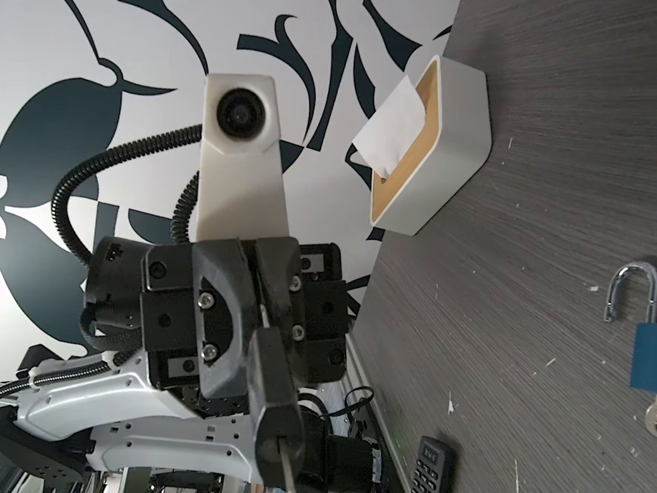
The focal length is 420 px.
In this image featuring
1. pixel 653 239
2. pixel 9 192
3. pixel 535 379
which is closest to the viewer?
pixel 653 239

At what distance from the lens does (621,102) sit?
0.317 metres

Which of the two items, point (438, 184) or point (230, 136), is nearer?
point (230, 136)

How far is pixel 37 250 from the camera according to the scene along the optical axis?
67.2 cm

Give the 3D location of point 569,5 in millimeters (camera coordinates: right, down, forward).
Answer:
(206, -193, 397)

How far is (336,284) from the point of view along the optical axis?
0.217 m

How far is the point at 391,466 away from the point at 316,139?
475mm

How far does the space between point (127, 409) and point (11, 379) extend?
571mm

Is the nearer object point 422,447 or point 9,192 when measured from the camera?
point 422,447

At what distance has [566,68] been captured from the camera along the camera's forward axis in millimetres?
380

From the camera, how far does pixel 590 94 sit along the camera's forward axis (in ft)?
1.135

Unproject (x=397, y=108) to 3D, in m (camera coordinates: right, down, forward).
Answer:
(0.078, -0.150, 0.520)

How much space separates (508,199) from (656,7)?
0.509 ft

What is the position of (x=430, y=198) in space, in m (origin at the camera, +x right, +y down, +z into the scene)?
(0.118, -0.051, 0.516)

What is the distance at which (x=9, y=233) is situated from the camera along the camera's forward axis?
0.657 m

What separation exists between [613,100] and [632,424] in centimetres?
20.9

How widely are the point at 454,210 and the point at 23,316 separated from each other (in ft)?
2.377

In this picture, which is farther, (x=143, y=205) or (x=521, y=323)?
(x=143, y=205)

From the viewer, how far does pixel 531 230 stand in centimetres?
37.1

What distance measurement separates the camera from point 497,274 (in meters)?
0.396

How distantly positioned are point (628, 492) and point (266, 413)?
0.249 metres

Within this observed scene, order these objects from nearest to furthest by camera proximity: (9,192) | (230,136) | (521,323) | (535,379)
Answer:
(230,136)
(535,379)
(521,323)
(9,192)

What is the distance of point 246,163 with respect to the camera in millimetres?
201
